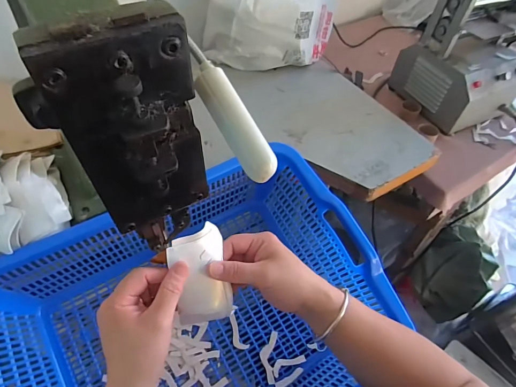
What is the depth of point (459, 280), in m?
0.916
